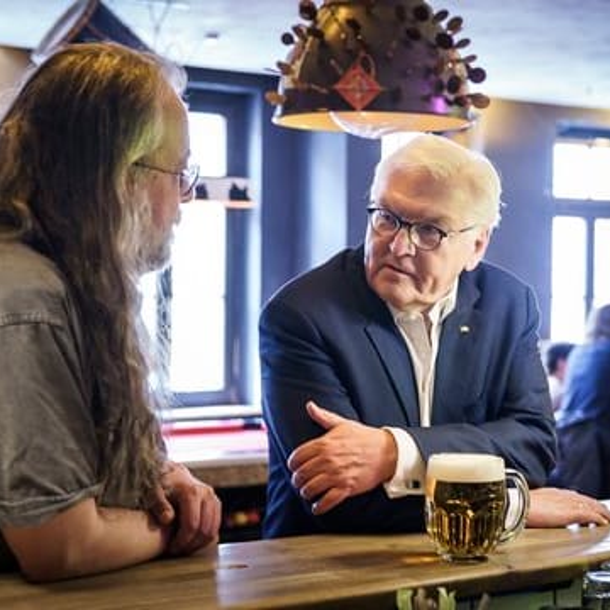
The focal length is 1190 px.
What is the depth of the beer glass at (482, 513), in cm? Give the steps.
Opposite edges: (475, 453), (475, 560)
Physical size: about 15.4 cm
Size in pixels = 560 - 453 = 107 px
Distance = focal length * physical size / size in pixels = 1190 * 15.4 / 107 = 171.3 cm
